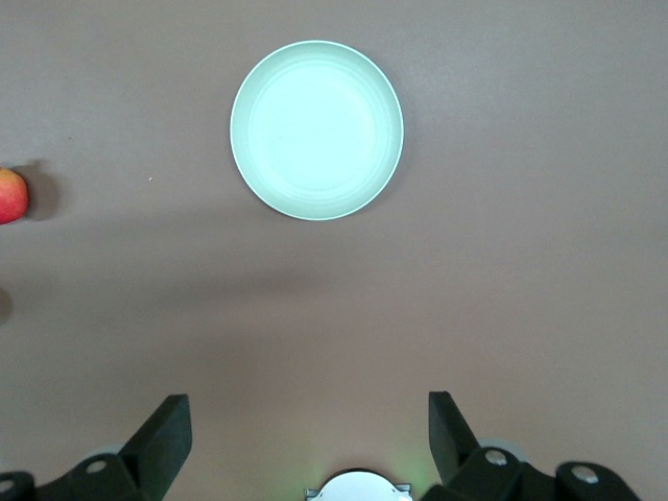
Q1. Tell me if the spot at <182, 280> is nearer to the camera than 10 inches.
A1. Nope

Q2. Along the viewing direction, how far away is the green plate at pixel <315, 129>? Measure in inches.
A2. 21.0 inches

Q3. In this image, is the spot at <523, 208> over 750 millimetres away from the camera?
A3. Nope

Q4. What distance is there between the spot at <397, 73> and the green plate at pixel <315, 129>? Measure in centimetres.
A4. 12.7 centimetres

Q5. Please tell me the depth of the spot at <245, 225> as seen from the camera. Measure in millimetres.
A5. 573 millimetres

